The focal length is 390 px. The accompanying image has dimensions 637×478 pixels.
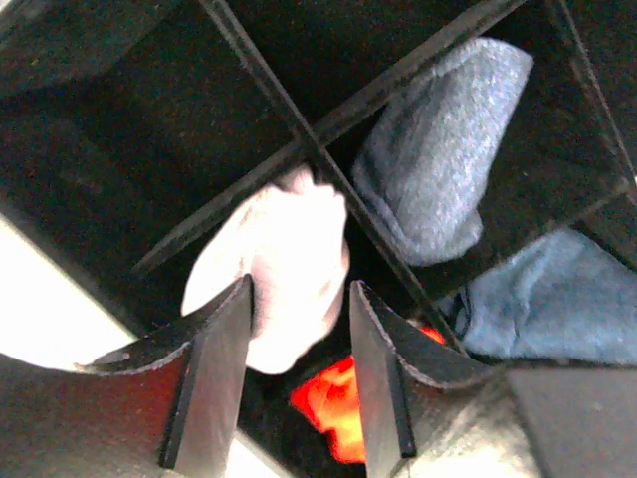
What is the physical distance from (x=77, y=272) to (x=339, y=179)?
91 mm

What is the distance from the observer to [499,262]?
15.1cm

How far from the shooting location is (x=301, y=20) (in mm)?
161

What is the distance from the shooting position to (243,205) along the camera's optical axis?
5.51 inches

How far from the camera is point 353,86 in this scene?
172mm

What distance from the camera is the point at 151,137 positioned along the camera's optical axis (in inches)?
6.95

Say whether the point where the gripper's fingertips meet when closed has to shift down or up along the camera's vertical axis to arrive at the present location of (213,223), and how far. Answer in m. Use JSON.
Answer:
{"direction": "up", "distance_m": 0.024}

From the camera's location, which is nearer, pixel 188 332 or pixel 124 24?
pixel 188 332

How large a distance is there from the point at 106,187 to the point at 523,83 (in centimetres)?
16.8

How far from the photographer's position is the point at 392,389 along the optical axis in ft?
0.221

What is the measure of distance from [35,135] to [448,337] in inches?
7.09

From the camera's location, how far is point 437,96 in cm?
13.9

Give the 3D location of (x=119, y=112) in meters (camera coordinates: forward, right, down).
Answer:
(0.171, -0.087, -0.057)

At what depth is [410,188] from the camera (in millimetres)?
150

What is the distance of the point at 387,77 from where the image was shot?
0.139 meters

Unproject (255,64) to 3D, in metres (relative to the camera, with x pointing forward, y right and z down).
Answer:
(0.116, -0.018, -0.053)

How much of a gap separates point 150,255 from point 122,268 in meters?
0.012

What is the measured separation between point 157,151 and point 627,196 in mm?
195

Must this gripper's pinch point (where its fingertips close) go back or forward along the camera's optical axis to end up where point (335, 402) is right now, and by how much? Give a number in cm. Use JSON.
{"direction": "forward", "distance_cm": 3.0}

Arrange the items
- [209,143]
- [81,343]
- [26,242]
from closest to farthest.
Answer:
[26,242], [209,143], [81,343]

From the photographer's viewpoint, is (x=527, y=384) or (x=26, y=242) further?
(x=26, y=242)

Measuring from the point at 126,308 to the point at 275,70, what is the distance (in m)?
0.113

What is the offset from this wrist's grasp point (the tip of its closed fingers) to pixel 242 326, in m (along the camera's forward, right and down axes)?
(-0.024, -0.018, 0.010)

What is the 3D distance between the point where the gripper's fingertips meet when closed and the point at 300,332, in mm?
19

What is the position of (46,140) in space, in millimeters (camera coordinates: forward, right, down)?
(147, -104, -38)

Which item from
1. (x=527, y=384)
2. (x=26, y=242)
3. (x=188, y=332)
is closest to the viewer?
(x=527, y=384)
